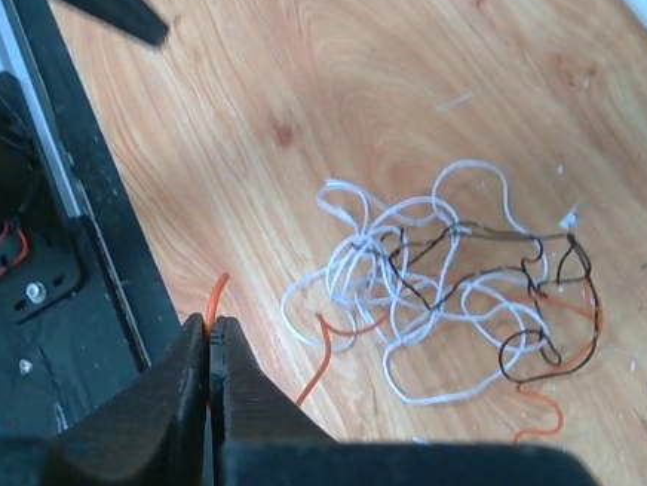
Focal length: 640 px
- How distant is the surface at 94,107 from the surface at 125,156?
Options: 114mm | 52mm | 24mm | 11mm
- 52mm
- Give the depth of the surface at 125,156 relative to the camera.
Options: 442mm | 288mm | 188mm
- 442mm
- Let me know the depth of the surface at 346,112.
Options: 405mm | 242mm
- 405mm
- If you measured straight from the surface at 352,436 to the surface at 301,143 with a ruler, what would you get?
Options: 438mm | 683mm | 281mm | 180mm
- 180mm
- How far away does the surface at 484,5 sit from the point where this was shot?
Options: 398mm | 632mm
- 398mm
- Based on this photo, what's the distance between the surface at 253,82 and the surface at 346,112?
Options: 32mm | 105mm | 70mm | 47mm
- 70mm
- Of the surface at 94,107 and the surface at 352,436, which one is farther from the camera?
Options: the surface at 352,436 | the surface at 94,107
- the surface at 94,107
